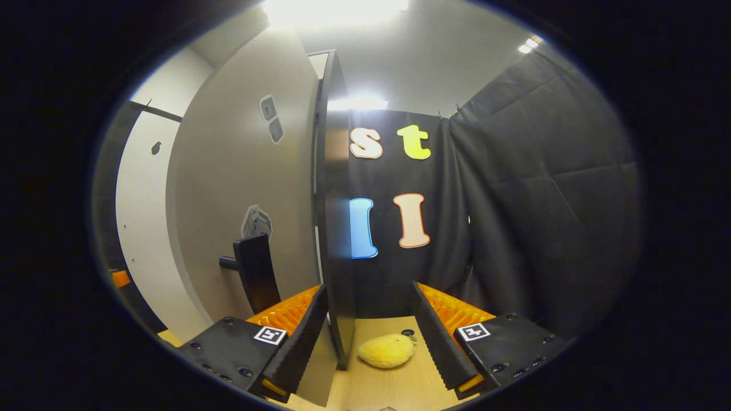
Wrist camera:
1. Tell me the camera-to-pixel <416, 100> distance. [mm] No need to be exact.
1203
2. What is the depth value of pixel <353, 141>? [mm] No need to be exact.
919
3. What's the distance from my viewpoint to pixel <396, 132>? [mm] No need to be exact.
1037
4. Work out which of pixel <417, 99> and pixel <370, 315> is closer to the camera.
pixel <370, 315>
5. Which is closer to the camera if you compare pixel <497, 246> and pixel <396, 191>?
pixel <497, 246>
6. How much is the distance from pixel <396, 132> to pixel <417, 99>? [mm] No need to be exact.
598
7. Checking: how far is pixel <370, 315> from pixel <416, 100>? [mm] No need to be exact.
1741
